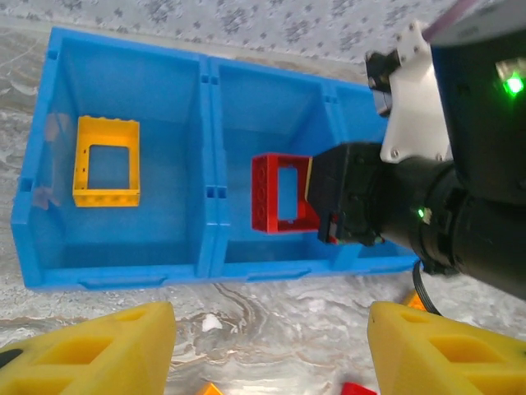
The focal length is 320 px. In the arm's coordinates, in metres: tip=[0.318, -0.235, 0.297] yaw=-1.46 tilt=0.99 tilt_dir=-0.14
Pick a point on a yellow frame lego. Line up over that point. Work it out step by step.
Yellow frame lego: pixel (95, 131)
Going straight down, the gripper lands at: (173, 355)
Gap right in the image ≈ -0.125 m
Gap up in the image ≈ 0.234 m
Image right, in the arm's axes = (cos(yaw), sin(yaw)) = (cos(-1.46), sin(-1.46)) = (0.111, -0.994)
Image up, in the arm's axes = (-sin(yaw), cos(yaw)) = (0.994, 0.111)
Move = gap right × image right + gap up × image up = -0.125 × (0.111, -0.994) + 0.234 × (0.994, 0.111) = (0.219, 0.150) m
New position = tip + move = (0.318, -0.235) + (0.219, 0.150) = (0.537, -0.085) m
Length of the move = √(0.219² + 0.150²) = 0.265 m
Lined up before moving (within 0.02 m)? 0.265 ≥ 0.02, so no
